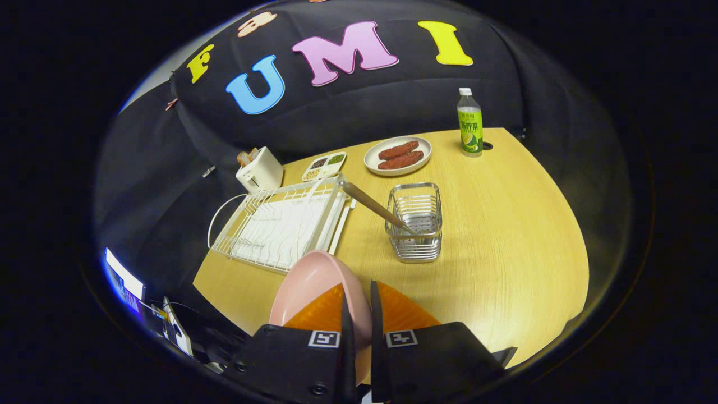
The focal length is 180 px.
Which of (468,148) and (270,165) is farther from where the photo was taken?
(270,165)

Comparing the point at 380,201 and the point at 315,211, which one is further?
the point at 315,211

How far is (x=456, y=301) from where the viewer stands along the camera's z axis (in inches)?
8.05

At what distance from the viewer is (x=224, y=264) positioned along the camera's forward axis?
0.457 metres

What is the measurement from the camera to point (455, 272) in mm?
237

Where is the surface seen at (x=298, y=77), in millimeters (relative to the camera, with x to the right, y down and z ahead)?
(-252, -589, 497)

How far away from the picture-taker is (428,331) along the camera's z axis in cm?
6.3

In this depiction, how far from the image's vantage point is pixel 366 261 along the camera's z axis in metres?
0.311

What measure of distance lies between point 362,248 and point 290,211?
27.0 cm

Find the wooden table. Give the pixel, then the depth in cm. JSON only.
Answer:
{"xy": [505, 252], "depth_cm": 22.2}

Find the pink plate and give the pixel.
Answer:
[314, 286]

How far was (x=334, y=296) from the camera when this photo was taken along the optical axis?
0.369ft

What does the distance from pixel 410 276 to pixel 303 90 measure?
2.570 feet

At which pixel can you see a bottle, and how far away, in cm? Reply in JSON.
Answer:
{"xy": [469, 123], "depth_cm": 33.6}

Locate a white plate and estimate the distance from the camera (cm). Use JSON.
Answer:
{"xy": [398, 155], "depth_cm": 49.4}

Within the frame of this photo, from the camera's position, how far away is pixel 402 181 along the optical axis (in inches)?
17.09

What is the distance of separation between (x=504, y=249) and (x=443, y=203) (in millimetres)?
161

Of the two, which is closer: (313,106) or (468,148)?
(468,148)

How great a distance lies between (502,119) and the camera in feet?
1.746

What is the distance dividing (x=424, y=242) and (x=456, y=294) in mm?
104

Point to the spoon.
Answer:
(373,206)

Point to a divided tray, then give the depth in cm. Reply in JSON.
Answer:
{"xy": [324, 165], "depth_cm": 60.5}

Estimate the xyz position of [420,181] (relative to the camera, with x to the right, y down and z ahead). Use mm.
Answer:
(134, -76, 413)
